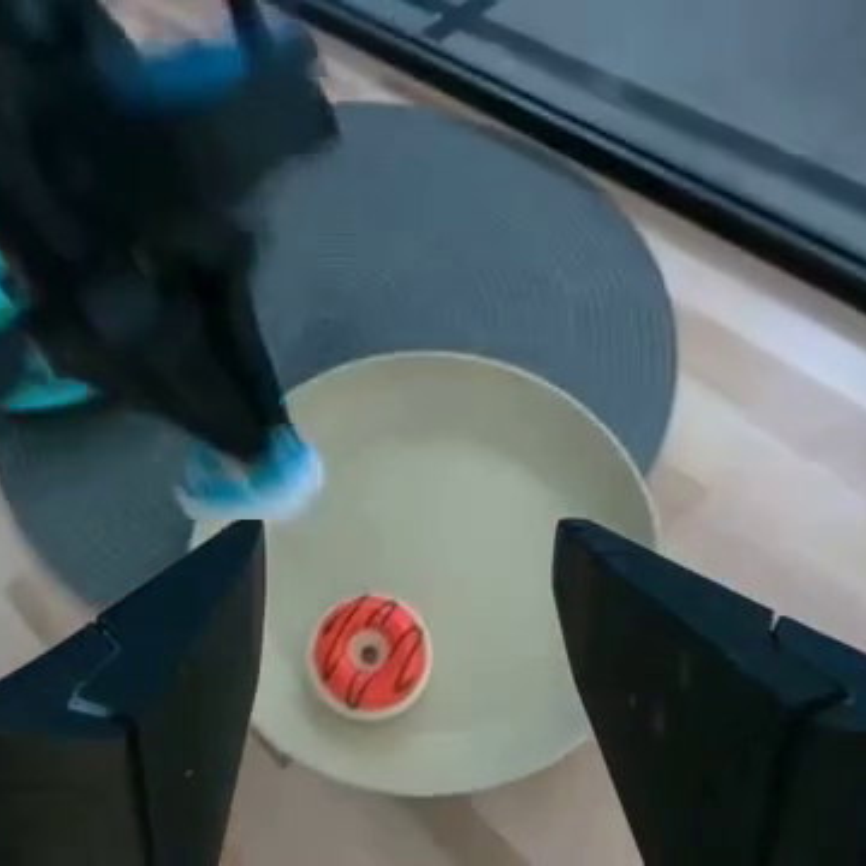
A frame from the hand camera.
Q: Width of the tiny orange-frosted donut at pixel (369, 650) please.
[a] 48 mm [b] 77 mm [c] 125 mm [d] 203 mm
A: a
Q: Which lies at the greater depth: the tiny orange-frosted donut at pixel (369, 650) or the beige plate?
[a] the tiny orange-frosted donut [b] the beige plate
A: b
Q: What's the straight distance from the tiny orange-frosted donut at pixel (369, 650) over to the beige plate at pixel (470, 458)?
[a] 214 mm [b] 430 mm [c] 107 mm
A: c
